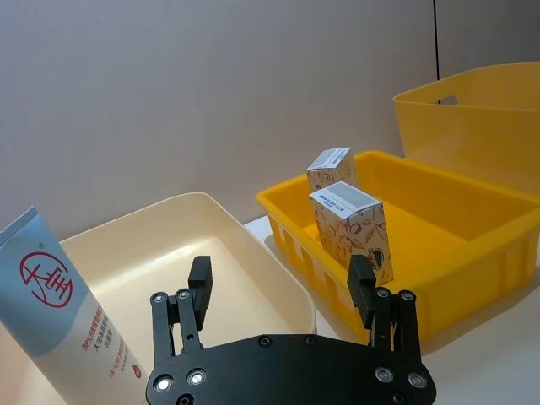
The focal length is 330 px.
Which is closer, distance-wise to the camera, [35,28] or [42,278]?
[42,278]

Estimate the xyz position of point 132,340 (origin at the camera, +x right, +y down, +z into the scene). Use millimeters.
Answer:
(-143, 142, 343)

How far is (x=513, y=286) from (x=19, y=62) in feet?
1.741

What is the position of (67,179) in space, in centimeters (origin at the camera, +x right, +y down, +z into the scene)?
(-25.4, -3.1, 41.4)

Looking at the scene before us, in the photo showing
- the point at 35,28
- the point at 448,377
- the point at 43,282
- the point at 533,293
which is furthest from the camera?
the point at 35,28

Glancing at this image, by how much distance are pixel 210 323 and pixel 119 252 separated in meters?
0.191

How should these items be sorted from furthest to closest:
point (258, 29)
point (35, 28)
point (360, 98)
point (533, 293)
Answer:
point (360, 98)
point (258, 29)
point (35, 28)
point (533, 293)

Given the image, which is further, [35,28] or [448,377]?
[35,28]

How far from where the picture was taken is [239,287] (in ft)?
1.205

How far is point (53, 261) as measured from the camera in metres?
0.211

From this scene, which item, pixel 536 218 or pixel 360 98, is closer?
pixel 536 218

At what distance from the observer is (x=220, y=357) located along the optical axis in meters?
0.121

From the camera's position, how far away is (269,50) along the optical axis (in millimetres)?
449

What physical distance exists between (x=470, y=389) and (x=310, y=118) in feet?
1.278

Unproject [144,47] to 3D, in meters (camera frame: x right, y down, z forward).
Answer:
(-0.149, -0.188, 0.395)

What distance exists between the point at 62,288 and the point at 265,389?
16.3cm

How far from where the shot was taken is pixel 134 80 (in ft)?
1.323

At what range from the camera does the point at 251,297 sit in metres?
0.347

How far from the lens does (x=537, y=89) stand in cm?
47.9

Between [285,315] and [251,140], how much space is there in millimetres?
274

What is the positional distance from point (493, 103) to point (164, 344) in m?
0.613

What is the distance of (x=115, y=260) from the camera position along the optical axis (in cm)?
44.4

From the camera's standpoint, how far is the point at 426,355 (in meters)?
0.244
